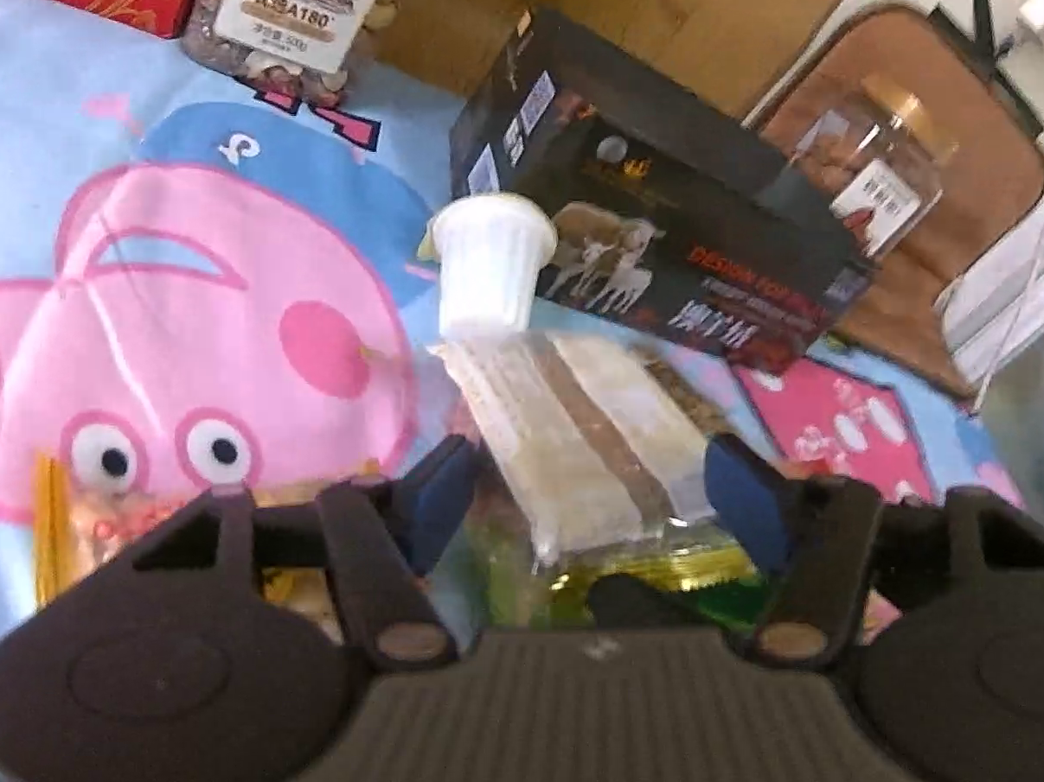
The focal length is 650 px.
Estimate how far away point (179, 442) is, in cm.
13.2
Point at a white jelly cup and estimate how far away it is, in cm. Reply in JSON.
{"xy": [492, 268], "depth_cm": 21.1}
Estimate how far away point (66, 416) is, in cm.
11.3
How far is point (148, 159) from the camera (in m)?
0.18
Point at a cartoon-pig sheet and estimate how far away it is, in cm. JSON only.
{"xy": [153, 268], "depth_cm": 15.6}
